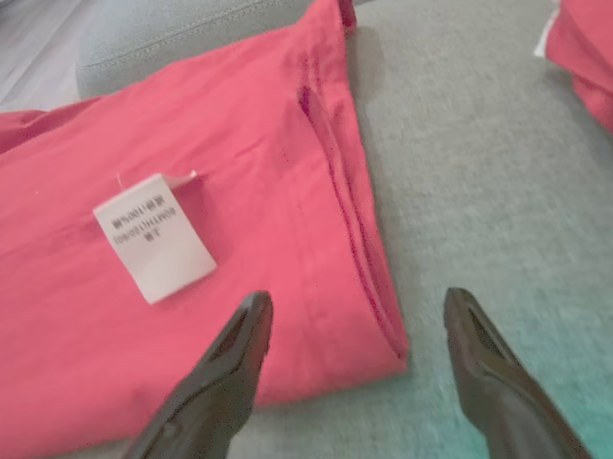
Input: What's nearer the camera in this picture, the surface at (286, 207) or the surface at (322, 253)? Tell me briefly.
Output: It's the surface at (322, 253).
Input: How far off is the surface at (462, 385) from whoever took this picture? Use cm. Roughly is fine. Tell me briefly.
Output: 8 centimeters, roughly.
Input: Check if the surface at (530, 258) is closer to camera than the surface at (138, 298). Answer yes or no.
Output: Yes
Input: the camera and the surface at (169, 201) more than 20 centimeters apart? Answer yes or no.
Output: No
